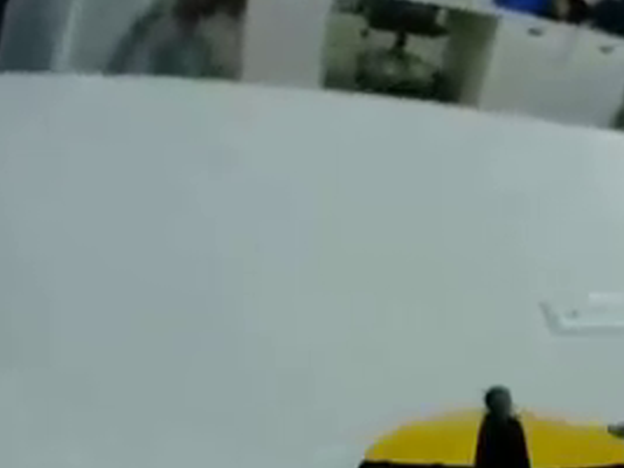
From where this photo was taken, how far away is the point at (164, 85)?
96.2 centimetres.

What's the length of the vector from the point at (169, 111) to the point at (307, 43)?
151.5 centimetres.

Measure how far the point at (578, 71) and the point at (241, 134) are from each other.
200.9 centimetres.

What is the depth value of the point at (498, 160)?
81.3 centimetres.

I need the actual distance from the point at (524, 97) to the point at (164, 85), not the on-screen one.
189.9 centimetres.

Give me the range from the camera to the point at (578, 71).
209.7 centimetres.

